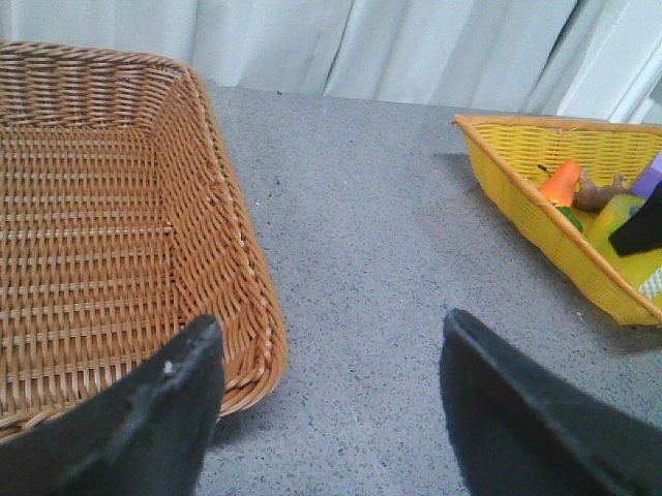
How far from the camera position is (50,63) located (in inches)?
15.90

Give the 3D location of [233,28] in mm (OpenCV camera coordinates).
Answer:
(-107, -217, 558)

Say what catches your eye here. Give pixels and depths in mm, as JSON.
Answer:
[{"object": "yellow basket", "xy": [538, 221], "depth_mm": 451}, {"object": "carrot", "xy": [561, 185], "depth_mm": 530}]

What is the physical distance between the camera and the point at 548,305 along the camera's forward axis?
43.8 centimetres

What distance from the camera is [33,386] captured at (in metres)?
0.254

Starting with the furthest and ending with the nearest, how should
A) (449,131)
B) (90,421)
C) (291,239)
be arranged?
1. (449,131)
2. (291,239)
3. (90,421)

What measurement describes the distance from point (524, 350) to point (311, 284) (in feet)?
0.556

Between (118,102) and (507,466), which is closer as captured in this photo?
(507,466)

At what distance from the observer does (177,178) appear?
1.247ft

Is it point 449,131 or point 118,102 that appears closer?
point 118,102

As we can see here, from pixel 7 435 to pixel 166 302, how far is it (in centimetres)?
13.2

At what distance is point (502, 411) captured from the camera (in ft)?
0.266

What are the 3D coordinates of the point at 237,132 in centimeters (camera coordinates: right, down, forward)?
(-9.5, -9.6, 51.6)

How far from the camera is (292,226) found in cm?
42.8

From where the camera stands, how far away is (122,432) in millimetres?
64

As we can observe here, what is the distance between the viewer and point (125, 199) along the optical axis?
1.227 feet

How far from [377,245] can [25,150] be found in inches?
11.16

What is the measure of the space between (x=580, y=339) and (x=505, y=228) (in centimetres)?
13.4
